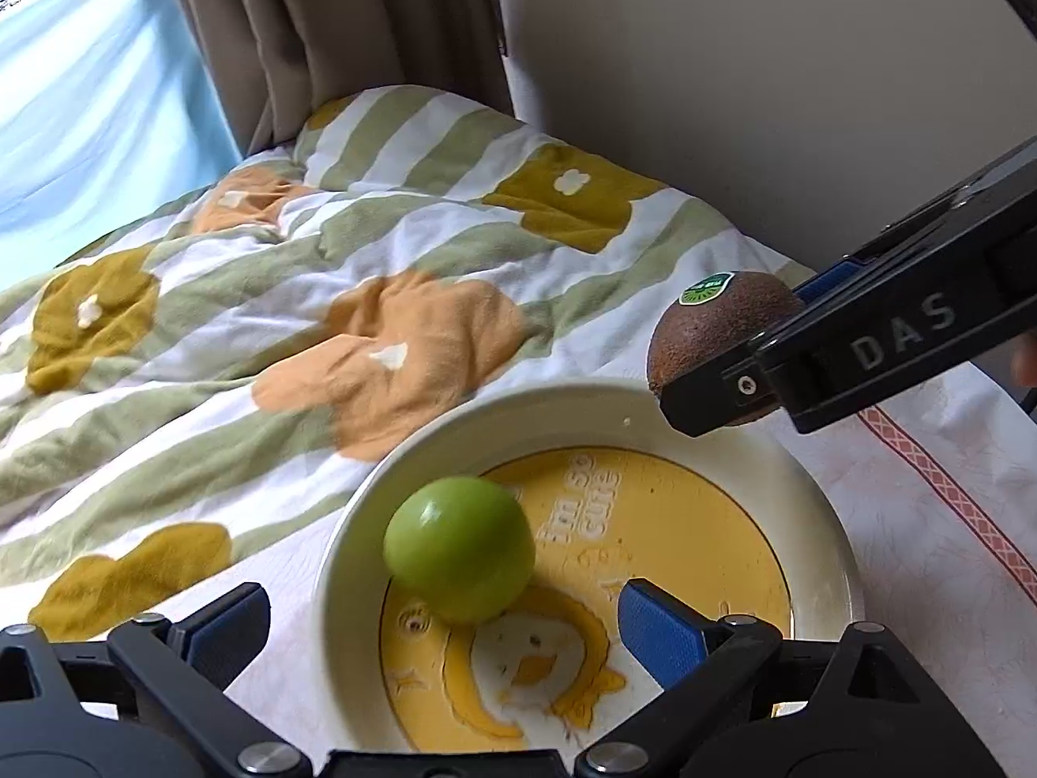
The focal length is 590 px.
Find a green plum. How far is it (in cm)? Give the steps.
Location: (459, 549)
Endpoints: (408, 499), (520, 595)
Size in pixels = sqrt((520 - 408)^2 + (595 - 499)^2) = 148 px
Physical size ≈ 5.3 cm
Distance from the camera = focal length * physical size / size in pixels = 590 * 5.3 / 148 = 21.1 cm
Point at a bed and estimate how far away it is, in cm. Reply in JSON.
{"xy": [216, 350], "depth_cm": 64.2}
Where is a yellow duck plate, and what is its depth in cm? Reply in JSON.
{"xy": [840, 539], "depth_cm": 18.3}
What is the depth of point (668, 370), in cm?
16.9
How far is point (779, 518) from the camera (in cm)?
20.9
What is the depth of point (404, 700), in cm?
20.5
